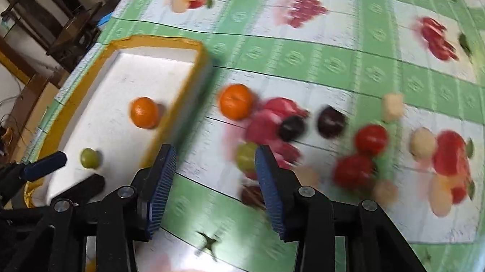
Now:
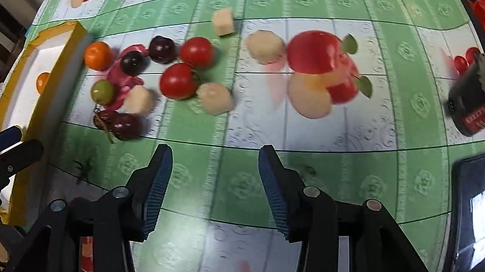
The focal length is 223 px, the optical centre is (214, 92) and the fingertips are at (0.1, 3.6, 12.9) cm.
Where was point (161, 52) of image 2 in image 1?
[331, 128]
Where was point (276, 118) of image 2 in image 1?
[417, 214]
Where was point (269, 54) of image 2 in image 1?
[428, 156]
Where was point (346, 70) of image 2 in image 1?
[464, 174]
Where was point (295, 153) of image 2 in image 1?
[422, 244]
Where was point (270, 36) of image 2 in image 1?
[429, 135]
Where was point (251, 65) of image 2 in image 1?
[408, 160]
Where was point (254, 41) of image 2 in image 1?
[420, 140]
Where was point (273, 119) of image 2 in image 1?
[415, 215]
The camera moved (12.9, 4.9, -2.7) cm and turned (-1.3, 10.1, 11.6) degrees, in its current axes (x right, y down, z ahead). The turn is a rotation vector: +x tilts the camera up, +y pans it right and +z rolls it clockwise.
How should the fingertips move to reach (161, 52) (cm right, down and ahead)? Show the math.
Same point in image 1: (331, 128)
Lens distortion: too large to triangulate
Depth ≈ 21.3 cm
Right of the camera ≈ -5.2 cm
Down from the camera ≈ -3.9 cm
From the fingertips = (right, down, depth) - fingertips = (-5.2, -3.9, 21.3) - (0.1, 3.6, 12.9) = (-5.3, -7.5, 8.4) cm
Between the fingers? no
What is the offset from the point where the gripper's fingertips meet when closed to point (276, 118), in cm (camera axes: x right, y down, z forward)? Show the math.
Same point in image 1: (417, 214)
Lens distortion: too large to triangulate
Depth ≈ 16.9 cm
Right of the camera ≈ 4.9 cm
Down from the camera ≈ 2.0 cm
From the fingertips = (right, down, depth) - fingertips = (4.9, 2.0, 16.9) - (0.1, 3.6, 12.9) = (4.8, -1.6, 4.0) cm
Between the fingers? no
